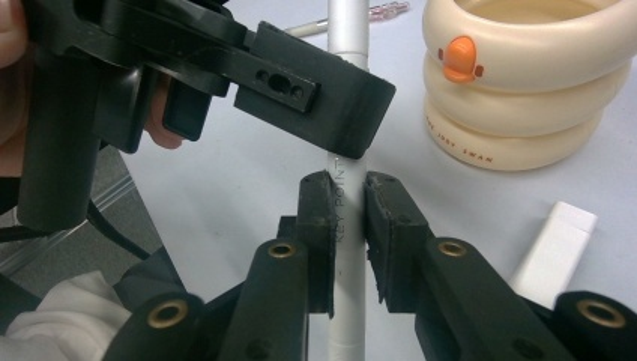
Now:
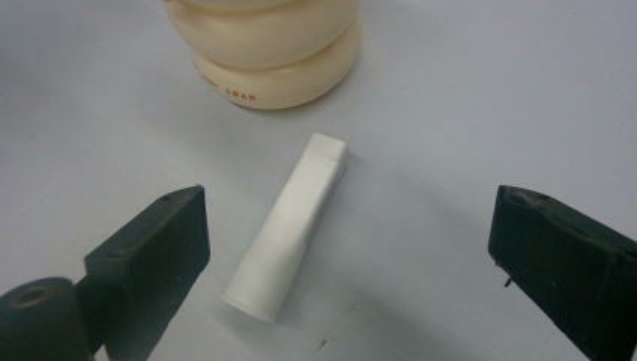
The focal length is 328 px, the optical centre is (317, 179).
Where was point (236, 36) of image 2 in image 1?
[505, 112]
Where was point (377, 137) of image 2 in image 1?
[619, 211]
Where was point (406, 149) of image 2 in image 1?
out of view
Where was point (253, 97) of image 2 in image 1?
[490, 158]
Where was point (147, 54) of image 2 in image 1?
hidden
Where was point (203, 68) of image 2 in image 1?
[444, 129]
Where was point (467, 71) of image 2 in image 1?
out of view
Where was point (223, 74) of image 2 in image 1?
[466, 137]
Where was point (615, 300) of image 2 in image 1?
on the gripper
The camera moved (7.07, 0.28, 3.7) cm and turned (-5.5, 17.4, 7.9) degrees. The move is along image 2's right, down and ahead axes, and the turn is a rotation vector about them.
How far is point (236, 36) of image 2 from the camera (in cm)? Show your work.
Same point in image 1: (505, 112)
Lens distortion: small
Without the rotation = (505, 112) rotated by (5.5, -17.4, -7.9) degrees = (381, 71)
Disparity in x = 381 - 236 = 145 px
Pixels from centre = 381 - 317 = 64 px
Depth = (focal length · move right - pixels from centre · move ahead) / disparity = (328 · 7.07 - 64 · 3.7) / 145 = (2318.96 - 236.8) / 145 = 2082.16 / 145 = 14.4 cm
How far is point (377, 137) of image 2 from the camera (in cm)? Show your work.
Same point in image 1: (619, 211)
Lens distortion: small
Without the rotation = (619, 211) rotated by (5.5, -17.4, -7.9) degrees = (471, 148)
Disparity in x = 471 - 377 = 94 px
Pixels from centre = 471 - 317 = 154 px
Depth = (focal length · move right - pixels from centre · move ahead) / disparity = (328 · 7.07 - 154 · 3.7) / 94 = (2318.96 - 569.8) / 94 = 1749.16 / 94 = 18.6 cm
